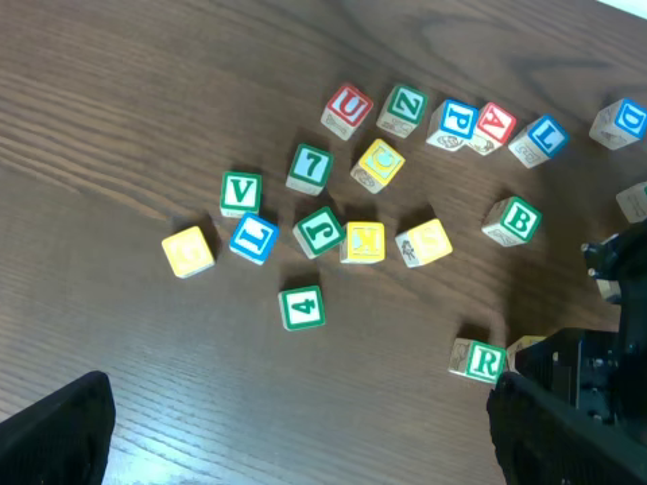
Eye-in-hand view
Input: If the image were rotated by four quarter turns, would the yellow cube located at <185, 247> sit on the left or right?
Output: Left
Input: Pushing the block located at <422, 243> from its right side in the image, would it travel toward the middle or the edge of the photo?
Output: The middle
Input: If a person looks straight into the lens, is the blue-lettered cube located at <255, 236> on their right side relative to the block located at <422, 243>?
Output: Yes
